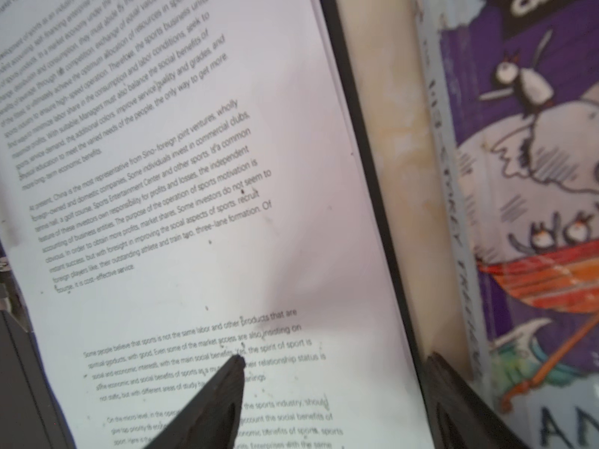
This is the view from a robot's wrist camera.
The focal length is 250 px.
Measured from the fingertips, the book seen at x=579, y=195 is 9 cm away.
